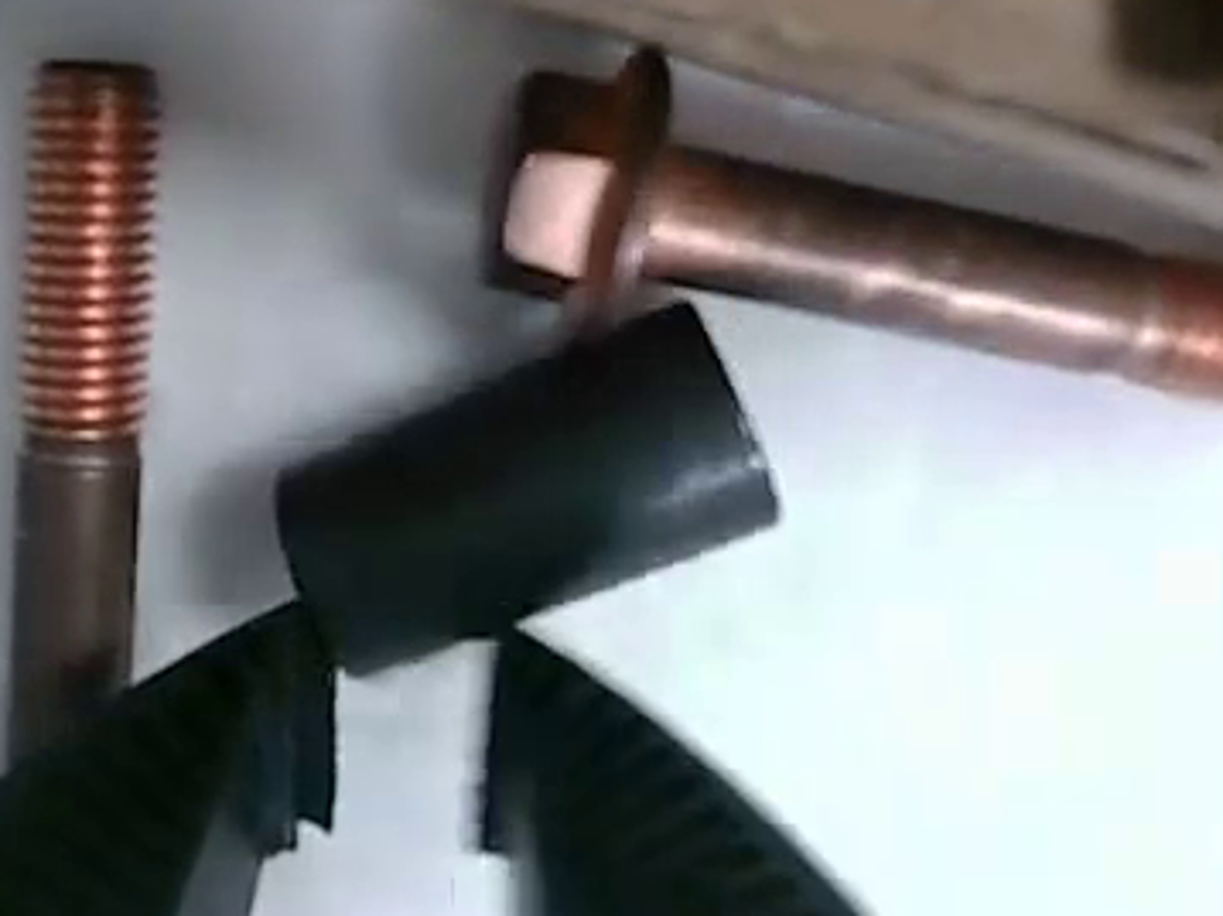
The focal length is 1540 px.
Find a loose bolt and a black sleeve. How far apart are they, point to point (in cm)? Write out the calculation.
Loose bolt: at (83, 357), depth ≈ 11.6 cm
Black sleeve: at (531, 483), depth ≈ 11.6 cm
Gap in the image plane ≈ 3.5 cm
Depth gap = 11.6 - 11.6 = 0.0 cm
Distance = √(gap in the image plane² + depth gap²) = √(3.5² + 0.0²) = 3.5 cm
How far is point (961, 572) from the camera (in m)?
0.13
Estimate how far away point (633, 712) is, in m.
0.12
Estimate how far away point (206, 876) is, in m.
0.10
